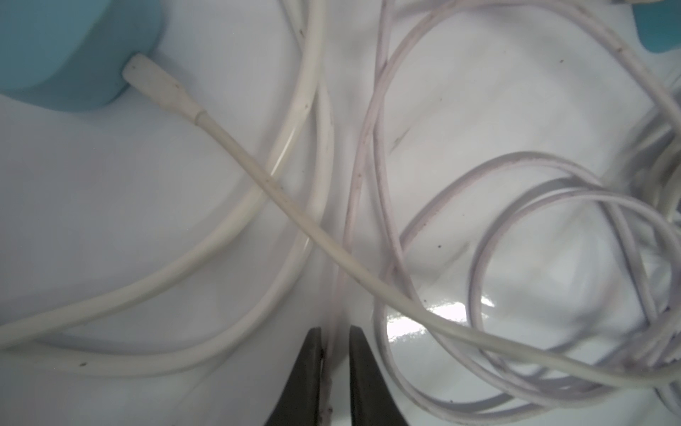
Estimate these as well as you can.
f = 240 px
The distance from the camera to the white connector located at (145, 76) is 86 millimetres.
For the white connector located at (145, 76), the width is 11 millimetres.
